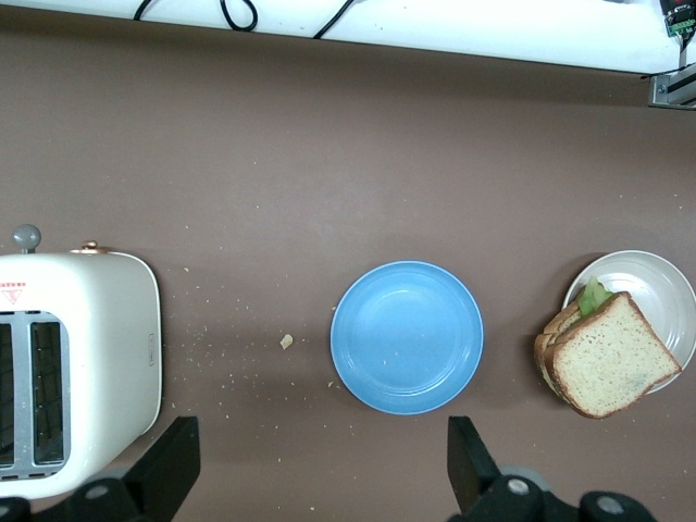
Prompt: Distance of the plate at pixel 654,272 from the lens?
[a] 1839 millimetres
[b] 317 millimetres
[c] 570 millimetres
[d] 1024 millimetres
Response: c

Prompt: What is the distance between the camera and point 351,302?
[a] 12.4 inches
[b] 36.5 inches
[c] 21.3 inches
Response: c

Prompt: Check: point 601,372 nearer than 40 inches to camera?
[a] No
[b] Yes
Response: b

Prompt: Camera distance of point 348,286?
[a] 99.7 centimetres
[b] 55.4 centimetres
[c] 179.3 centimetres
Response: b

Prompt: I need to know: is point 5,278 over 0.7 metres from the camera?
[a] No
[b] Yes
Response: a

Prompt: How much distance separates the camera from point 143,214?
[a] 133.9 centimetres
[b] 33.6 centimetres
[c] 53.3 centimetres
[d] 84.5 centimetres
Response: c

